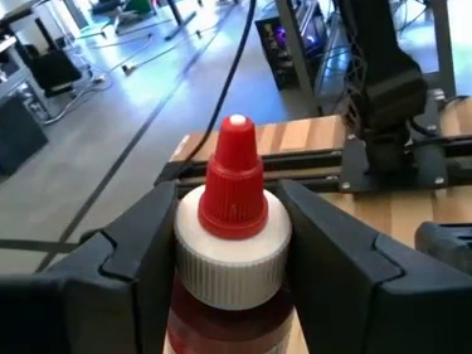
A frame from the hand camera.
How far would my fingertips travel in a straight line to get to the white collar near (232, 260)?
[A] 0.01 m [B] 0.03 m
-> [B] 0.03 m
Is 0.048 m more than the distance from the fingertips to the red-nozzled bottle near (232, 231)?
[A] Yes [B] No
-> [A] Yes
